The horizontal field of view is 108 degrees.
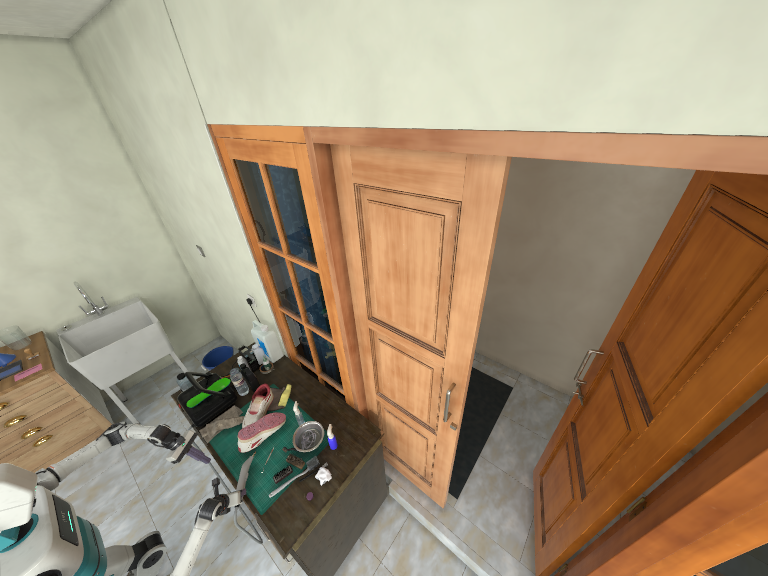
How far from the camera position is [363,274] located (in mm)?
1151

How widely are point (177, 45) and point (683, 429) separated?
2.05 m

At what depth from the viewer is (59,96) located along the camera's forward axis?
1.92 meters

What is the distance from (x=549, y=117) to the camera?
0.49 metres

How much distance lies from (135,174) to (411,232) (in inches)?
106.47

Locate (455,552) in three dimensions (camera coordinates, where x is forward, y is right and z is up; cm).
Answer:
(166.6, 42.2, -156.2)

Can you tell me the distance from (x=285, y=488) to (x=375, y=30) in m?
1.78

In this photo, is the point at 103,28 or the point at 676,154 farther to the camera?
the point at 103,28

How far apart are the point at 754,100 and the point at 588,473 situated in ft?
4.26

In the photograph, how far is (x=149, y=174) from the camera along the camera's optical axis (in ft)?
7.07

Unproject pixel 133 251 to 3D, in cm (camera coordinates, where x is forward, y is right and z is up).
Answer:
(249.4, -221.5, 32.3)

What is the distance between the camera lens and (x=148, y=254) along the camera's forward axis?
258.5 cm

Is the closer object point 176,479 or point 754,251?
point 754,251

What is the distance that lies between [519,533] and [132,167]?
380.1 cm

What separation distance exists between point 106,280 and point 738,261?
11.930 feet

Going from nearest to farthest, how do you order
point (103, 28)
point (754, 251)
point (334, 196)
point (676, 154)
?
point (676, 154) → point (754, 251) → point (334, 196) → point (103, 28)

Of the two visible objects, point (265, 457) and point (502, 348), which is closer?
point (265, 457)

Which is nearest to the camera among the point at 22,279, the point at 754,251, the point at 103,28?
the point at 754,251

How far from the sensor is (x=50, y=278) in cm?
216.0

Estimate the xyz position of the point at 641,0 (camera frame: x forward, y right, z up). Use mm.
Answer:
(374, 342, 382)

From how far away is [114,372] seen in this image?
7.161 feet

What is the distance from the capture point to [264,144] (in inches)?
41.60

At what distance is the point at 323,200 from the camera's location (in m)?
0.99
